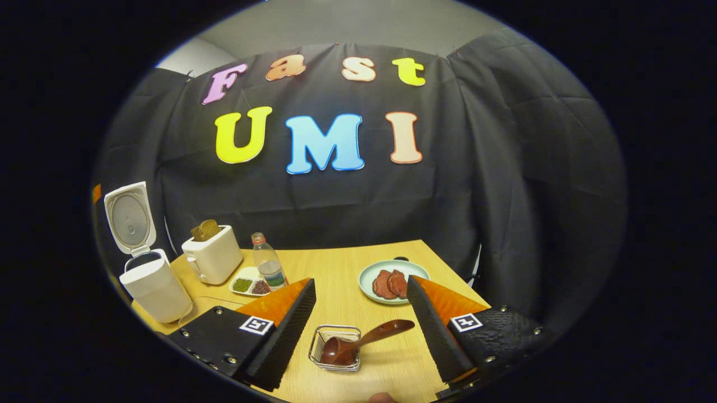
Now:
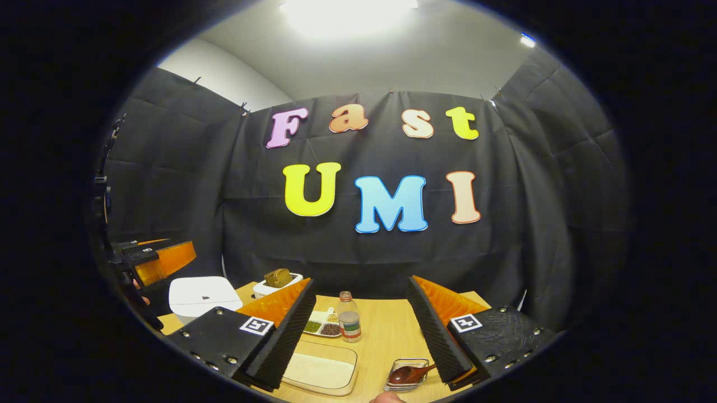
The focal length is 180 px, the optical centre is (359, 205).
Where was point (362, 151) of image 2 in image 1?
[296, 95]
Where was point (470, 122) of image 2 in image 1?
[418, 71]
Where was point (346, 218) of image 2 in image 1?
[277, 160]
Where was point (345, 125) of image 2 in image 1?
[282, 72]
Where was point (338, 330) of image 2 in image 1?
[267, 287]
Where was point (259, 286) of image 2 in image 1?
[187, 243]
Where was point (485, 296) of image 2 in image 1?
[436, 248]
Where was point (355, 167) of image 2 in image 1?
[288, 110]
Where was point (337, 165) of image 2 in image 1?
[268, 109]
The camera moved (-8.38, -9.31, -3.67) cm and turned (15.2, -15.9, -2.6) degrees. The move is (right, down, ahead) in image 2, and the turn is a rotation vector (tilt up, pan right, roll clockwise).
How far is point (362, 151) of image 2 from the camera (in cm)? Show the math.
Match in image 1: (296, 95)
Lens distortion: too large to triangulate
Depth by eye ≈ 88.2 cm
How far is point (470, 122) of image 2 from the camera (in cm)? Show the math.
Match in image 1: (418, 71)
Lens distortion: too large to triangulate
Depth by eye ≈ 81.8 cm
